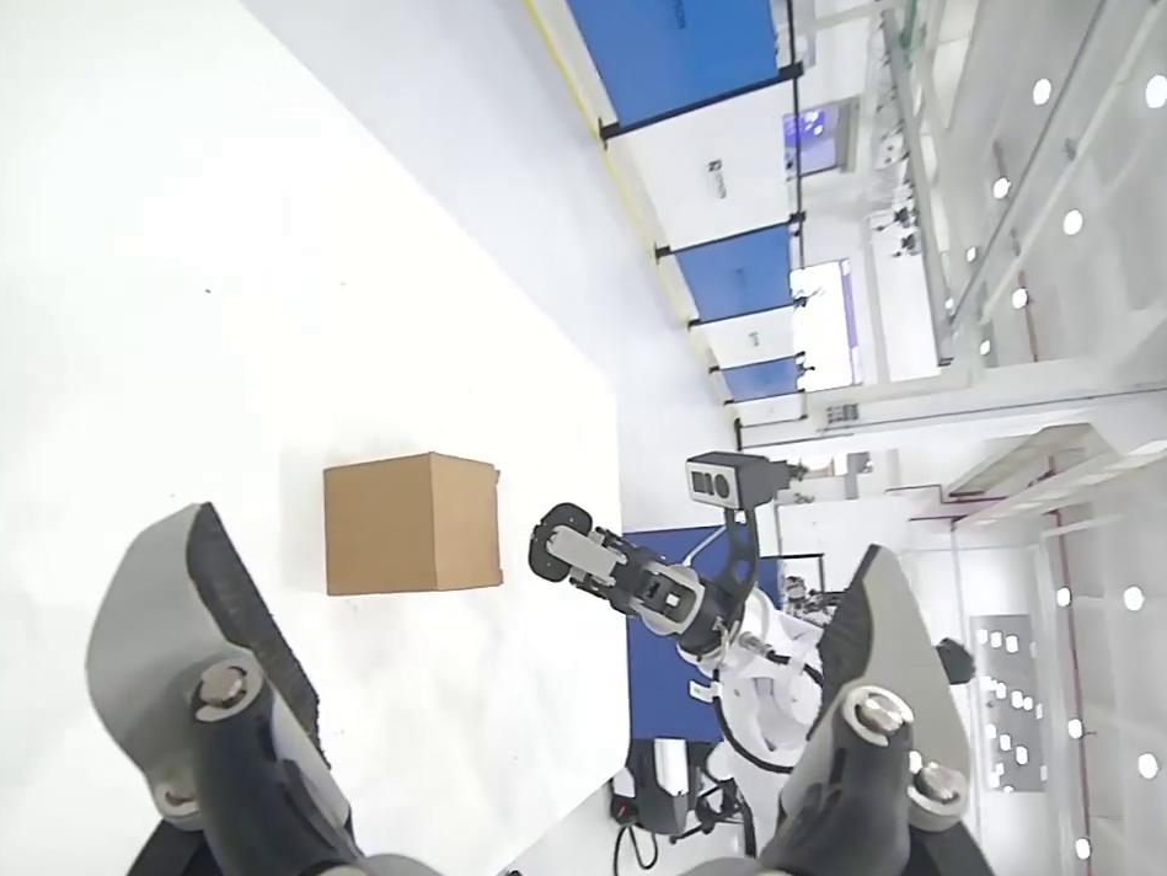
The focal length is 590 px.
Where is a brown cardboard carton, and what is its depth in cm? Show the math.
Pixel: (415, 523)
Opposite edges: (326, 527), (497, 519)
Span in pixels = √((497 − 326)² + (527 − 519)²) = 171 px
Real span ≈ 10.7 cm
Distance from the camera = focal length × real span ÷ span in pixels = 590 × 10.7 ÷ 171 = 36.9 cm
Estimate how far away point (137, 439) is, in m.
0.260
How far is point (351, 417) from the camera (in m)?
0.393
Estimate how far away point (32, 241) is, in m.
0.223
